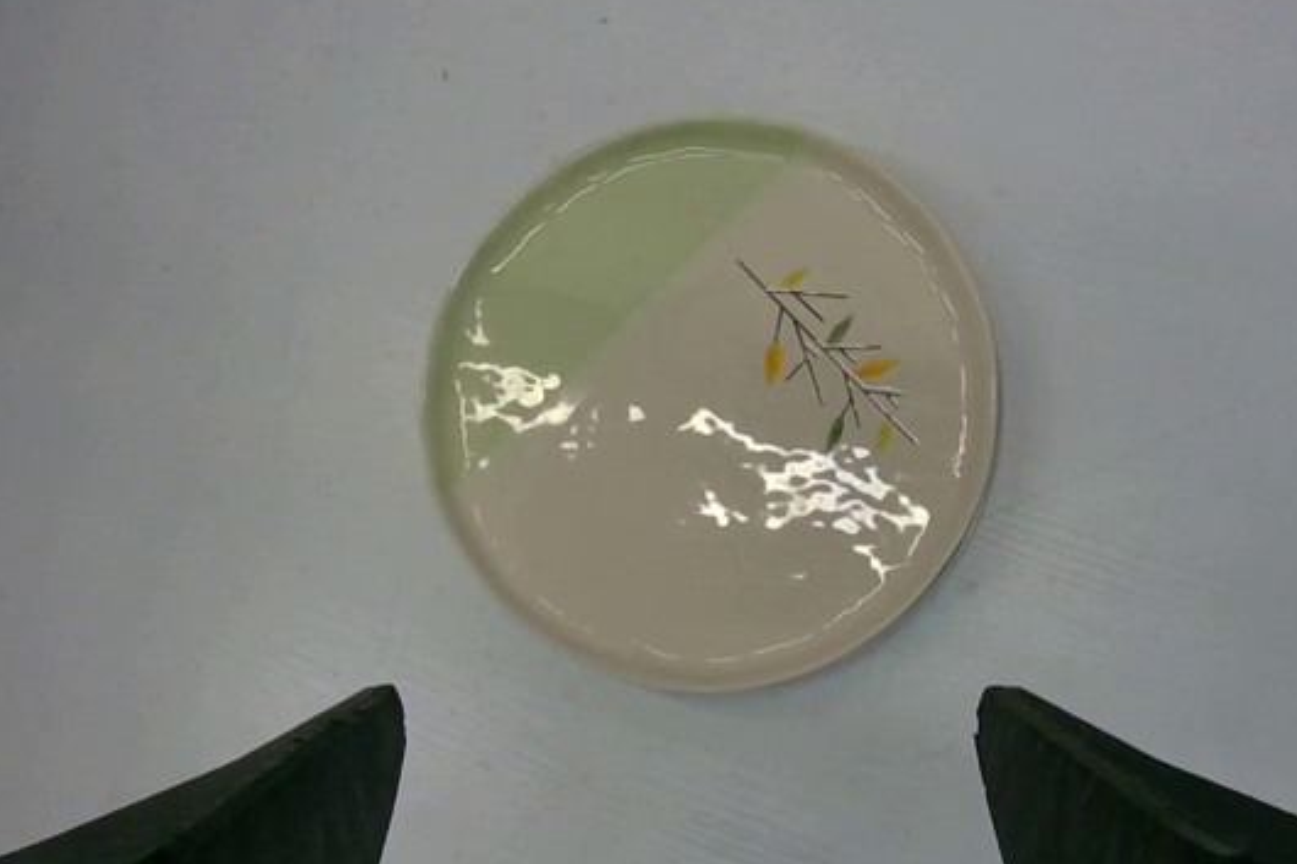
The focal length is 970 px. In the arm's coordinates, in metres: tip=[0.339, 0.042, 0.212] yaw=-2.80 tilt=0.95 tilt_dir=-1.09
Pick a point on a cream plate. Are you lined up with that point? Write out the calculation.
Cream plate: at (708, 407)
Where the gripper would land if lowered vertically: (796, 680)
Gap right in the picture ≈ -0.033 m
Gap up in the picture ≈ 0.106 m
Picture right, in the arm's axes = (cos(yaw), sin(yaw)) = (cos(-2.80), sin(-2.80)) = (-0.942, -0.335)
Picture up, in the arm's axes = (-sin(yaw), cos(yaw)) = (0.335, -0.942)
Move = gap right · picture right + gap up · picture up = -0.033 · (-0.942, -0.335) + 0.106 · (0.335, -0.942) = (0.067, -0.089) m
New position = tip + move = (0.339, 0.042) + (0.067, -0.089) = (0.406, -0.047) m
Length of the move = √(0.067² + (-0.089)²) = 0.111 m
Lined up (within 0.02 m)? 0.111 ≥ 0.02, so no
